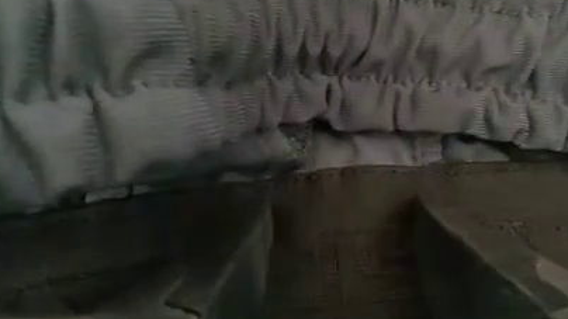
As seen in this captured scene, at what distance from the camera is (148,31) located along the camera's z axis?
0.08 m

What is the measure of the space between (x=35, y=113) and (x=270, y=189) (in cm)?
4.9

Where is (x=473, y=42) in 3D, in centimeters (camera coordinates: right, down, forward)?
(4.3, -2.6, 9.9)

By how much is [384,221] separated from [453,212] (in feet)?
0.06

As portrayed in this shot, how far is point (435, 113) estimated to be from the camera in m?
0.10

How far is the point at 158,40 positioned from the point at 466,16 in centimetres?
6.7

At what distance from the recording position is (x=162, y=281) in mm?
66

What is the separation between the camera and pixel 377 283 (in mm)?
102

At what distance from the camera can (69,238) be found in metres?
0.10

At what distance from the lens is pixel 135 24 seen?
0.08 meters

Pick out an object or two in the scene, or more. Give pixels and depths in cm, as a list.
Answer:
- gathered elastic waistband (319,113): 10.0 cm

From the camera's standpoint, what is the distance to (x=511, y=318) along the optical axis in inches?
2.61

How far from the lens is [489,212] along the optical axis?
106 mm

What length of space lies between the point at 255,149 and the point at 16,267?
0.06 metres

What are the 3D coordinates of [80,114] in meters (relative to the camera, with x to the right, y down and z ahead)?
(-0.039, -0.009, 0.089)
